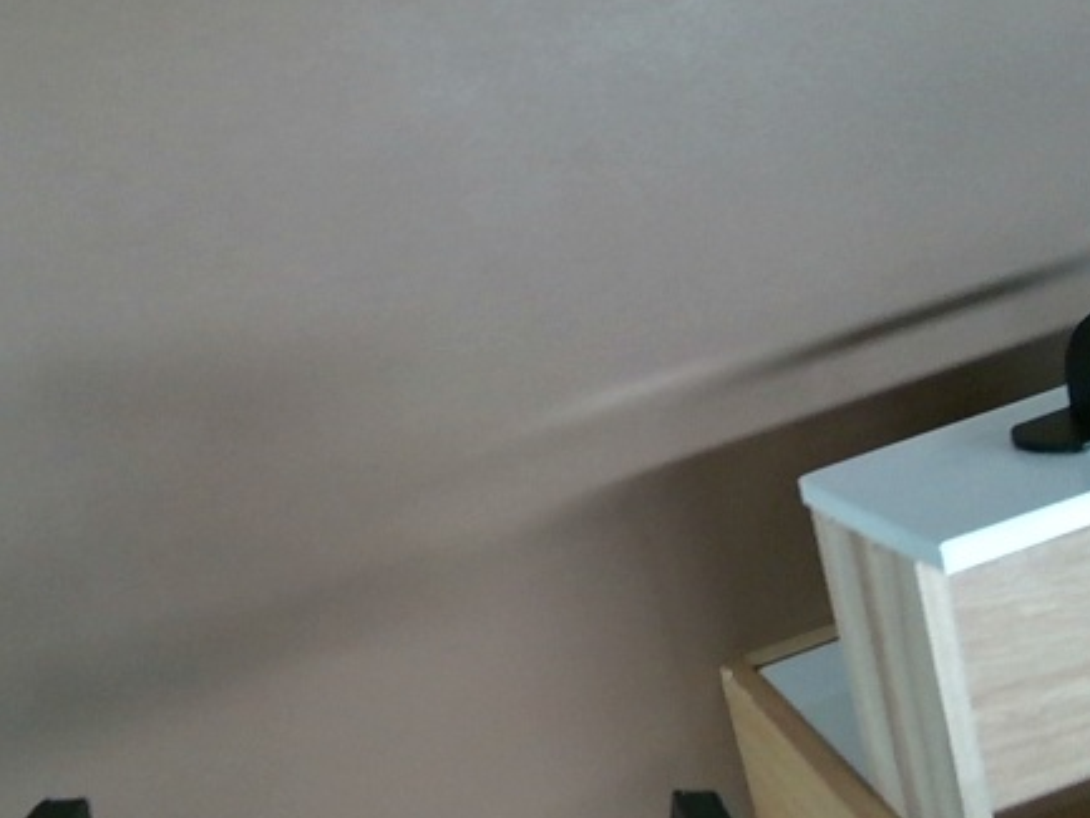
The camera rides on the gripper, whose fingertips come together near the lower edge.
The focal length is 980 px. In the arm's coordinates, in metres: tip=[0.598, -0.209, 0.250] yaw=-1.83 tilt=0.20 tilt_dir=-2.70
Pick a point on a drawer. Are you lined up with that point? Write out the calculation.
Drawer: at (1045, 585)
Where the gripper would land: (343, 448)
Offset right in the picture ~ 0.251 m
Offset up in the picture ~ -0.040 m
Picture right, in the arm's axes = (cos(yaw), sin(yaw)) = (cos(-1.83), sin(-1.83)) = (-0.256, -0.967)
Picture up, in the arm's axes = (-sin(yaw), cos(yaw)) = (0.967, -0.256)
Move = offset right * picture right + offset up * picture up = 0.251 * (-0.256, -0.967) + (-0.040) * (0.967, -0.256) = (-0.103, -0.232) m
Target = tip + move = (0.598, -0.209) + (-0.103, -0.232) = (0.495, -0.441) m
Length of the move = sqrt((-0.103)**2 + (-0.232)**2) = 0.254 m
Lined up (within 0.02 m)? 0.254 >= 0.02, so no
